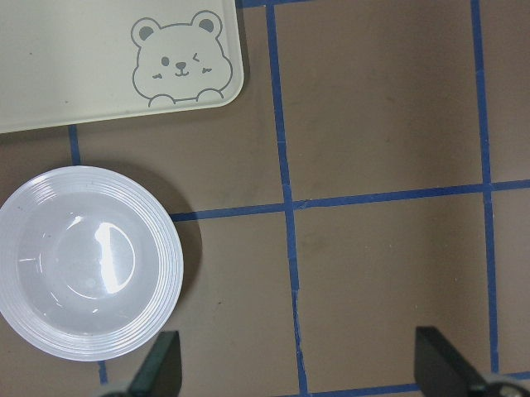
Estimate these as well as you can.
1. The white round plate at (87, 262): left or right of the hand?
Left
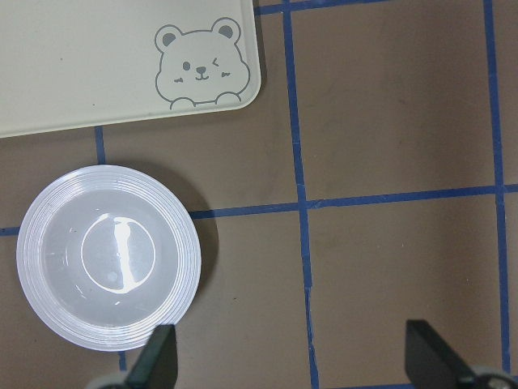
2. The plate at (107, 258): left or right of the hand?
Left
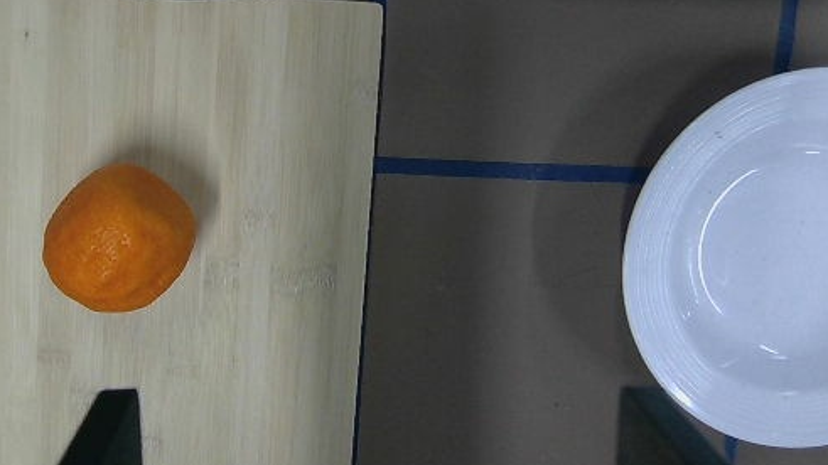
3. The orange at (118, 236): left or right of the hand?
Left
